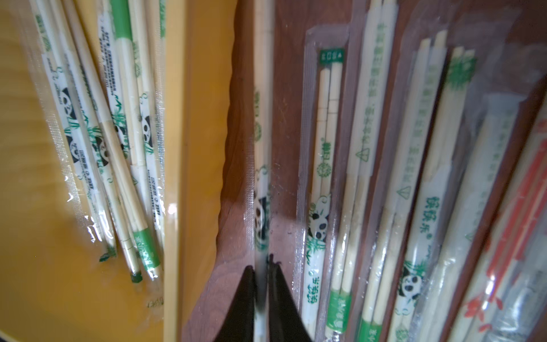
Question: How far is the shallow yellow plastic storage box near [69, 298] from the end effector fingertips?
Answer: Approx. 0.144 meters

